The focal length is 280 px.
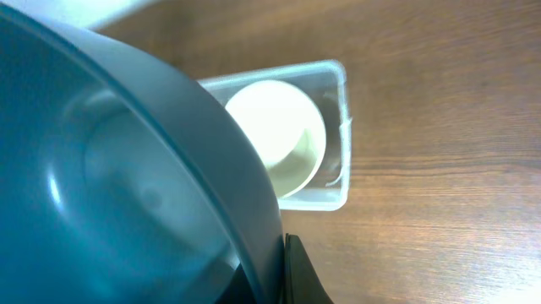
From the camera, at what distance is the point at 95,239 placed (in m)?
0.154

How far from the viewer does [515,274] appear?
34.0 centimetres

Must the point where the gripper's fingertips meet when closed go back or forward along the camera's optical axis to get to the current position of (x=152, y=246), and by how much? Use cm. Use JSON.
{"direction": "forward", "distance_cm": 6.0}

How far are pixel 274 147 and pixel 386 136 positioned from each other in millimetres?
175

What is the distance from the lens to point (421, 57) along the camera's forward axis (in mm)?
387

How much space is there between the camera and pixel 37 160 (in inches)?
5.58

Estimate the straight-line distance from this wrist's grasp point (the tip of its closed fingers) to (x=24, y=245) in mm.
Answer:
135

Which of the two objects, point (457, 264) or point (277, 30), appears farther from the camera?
point (277, 30)

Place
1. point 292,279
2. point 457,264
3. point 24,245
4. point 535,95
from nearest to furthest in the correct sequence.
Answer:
point 292,279 → point 24,245 → point 535,95 → point 457,264

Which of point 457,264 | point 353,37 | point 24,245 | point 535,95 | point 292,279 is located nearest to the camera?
point 292,279

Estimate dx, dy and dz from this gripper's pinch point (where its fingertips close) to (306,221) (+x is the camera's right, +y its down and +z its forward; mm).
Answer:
(65, 84, 367)

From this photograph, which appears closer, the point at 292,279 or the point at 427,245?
the point at 292,279

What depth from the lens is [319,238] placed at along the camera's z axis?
45.2 cm

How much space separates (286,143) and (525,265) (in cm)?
34.6

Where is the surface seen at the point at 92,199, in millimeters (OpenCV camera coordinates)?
(-99, 27, 153)

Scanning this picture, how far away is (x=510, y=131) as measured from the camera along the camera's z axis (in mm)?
342

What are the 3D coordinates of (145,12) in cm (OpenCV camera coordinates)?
(-28.9, -32.9, 64.4)

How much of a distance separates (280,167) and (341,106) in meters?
0.139

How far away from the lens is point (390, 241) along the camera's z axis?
40.3 cm

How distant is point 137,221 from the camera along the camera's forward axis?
0.505 ft

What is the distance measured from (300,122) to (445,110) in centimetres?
20.3

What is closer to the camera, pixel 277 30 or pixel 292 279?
pixel 292 279

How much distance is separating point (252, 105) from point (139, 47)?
0.392 m

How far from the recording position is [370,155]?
41.7 centimetres

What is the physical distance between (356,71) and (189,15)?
38.0 cm

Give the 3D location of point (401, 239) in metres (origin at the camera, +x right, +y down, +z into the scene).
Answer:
(0.194, 0.129, 0.397)

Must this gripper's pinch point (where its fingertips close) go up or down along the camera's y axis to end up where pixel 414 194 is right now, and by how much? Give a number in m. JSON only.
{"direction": "down", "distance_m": 0.027}
